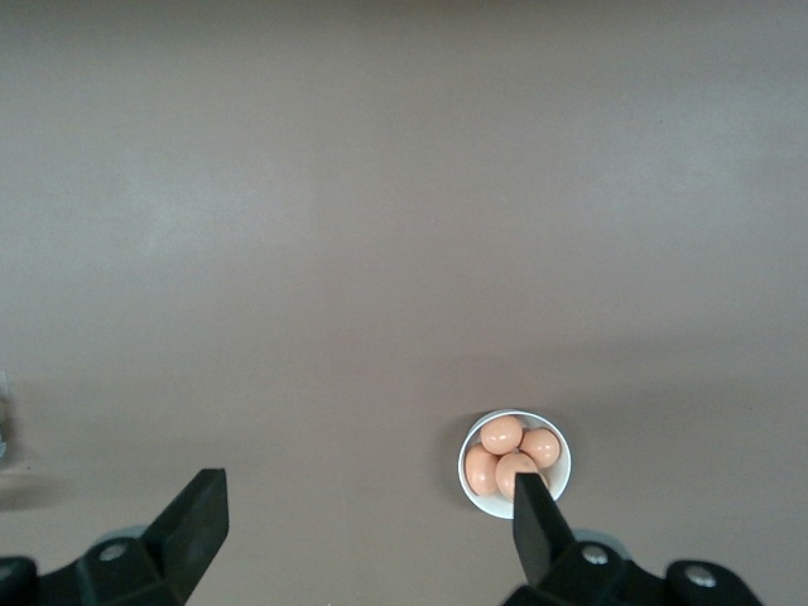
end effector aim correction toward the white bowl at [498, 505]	right by 11.1 centimetres / down by 19.3 centimetres
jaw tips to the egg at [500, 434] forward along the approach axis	32.8 centimetres
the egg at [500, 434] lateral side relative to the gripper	right
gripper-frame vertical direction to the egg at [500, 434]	down
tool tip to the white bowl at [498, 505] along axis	33.2 centimetres
